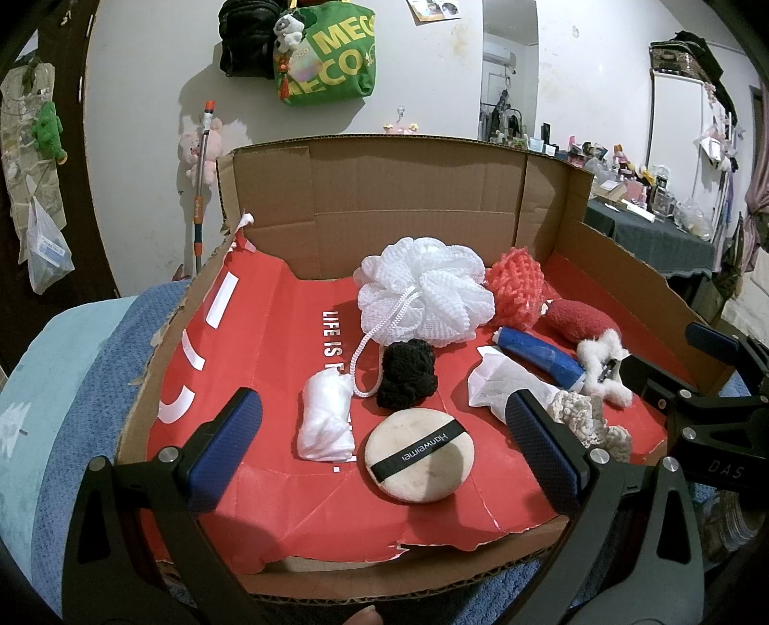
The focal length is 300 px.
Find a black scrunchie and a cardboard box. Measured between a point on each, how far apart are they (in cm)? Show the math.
Black scrunchie: at (409, 381), depth ≈ 15.7 cm
Cardboard box: at (327, 203), depth ≈ 25.2 cm
Gap across the image ≈ 14.8 cm
Depth gap = 25.2 - 15.7 = 9.5 cm
Distance = √(gap across the image² + depth gap²) = √(14.8² + 9.5²) = 17.6 cm
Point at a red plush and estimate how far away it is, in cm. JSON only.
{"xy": [580, 322], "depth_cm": 20.3}
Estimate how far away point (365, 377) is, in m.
0.189
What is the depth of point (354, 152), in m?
0.231
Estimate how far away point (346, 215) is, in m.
0.261
